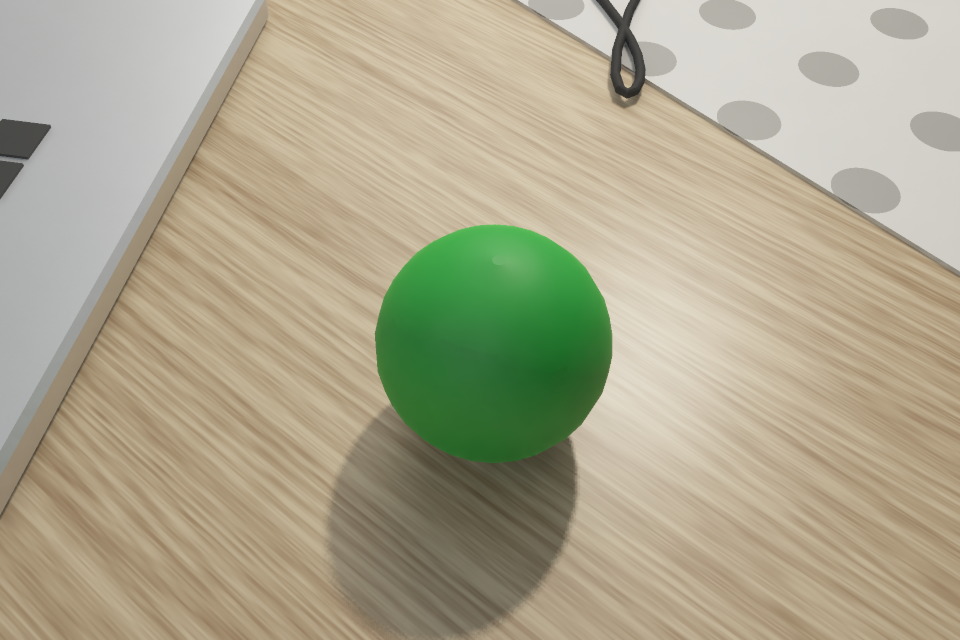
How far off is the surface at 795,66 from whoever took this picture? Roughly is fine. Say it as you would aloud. fourteen inches
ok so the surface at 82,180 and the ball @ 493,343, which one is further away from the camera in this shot the surface at 82,180
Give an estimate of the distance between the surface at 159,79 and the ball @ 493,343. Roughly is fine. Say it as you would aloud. seven inches
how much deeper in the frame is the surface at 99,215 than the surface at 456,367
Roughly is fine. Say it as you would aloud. three inches
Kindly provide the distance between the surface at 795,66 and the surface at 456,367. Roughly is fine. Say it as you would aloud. nine inches
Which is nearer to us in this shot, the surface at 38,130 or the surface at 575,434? the surface at 575,434
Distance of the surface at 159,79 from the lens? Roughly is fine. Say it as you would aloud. thirteen inches
